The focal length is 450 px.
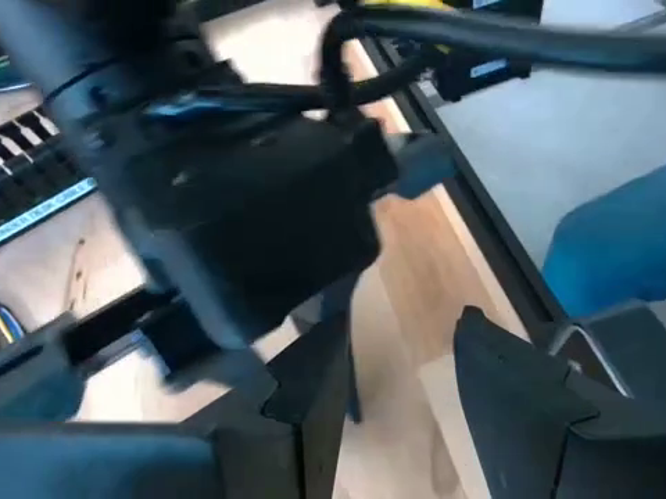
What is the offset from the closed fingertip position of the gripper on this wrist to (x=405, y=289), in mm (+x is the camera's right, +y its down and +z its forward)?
(22, 0, 120)

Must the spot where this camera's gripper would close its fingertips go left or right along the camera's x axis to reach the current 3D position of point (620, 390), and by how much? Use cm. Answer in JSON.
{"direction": "right", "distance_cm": 7.3}

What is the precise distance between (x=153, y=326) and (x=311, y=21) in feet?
1.130

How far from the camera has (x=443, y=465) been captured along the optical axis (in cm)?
18.1

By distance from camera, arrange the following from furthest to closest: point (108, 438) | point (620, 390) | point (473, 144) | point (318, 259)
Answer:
point (473, 144) → point (620, 390) → point (318, 259) → point (108, 438)

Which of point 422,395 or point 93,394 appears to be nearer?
point 422,395

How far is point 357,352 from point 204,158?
13.6cm

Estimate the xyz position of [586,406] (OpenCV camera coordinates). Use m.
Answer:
(0.035, 0.022, 0.059)

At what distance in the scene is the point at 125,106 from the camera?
128 millimetres

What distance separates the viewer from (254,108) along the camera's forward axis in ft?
0.399

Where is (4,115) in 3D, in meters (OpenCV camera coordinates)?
(-0.295, -0.121, 0.417)

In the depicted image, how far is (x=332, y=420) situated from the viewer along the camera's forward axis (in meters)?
0.079

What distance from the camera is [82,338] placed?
148 millimetres

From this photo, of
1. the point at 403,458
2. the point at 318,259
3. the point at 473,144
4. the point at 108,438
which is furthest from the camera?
the point at 473,144

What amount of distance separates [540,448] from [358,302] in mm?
169

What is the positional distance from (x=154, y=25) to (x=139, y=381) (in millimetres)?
174

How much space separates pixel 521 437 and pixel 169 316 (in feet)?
0.364

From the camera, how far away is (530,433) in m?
0.066

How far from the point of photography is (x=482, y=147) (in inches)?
54.25

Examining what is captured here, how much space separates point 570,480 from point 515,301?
167 mm

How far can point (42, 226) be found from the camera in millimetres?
319

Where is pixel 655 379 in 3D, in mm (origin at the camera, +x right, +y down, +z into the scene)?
(100, 40, 132)

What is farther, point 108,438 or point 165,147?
point 165,147

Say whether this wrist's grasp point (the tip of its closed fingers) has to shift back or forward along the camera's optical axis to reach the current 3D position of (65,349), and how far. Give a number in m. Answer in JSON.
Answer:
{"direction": "forward", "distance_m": 0.027}

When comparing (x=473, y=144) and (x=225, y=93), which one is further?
(x=473, y=144)

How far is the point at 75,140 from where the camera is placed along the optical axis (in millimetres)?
130

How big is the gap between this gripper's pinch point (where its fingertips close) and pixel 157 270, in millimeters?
73
